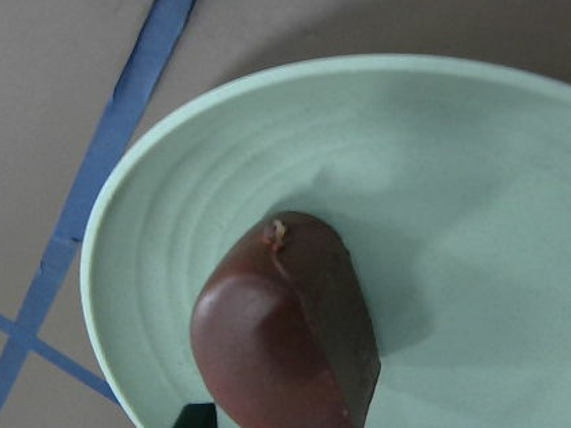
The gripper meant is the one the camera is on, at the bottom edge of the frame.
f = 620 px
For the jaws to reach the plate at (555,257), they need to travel 4 centimetres right, 4 centimetres up and 1 centimetre forward.
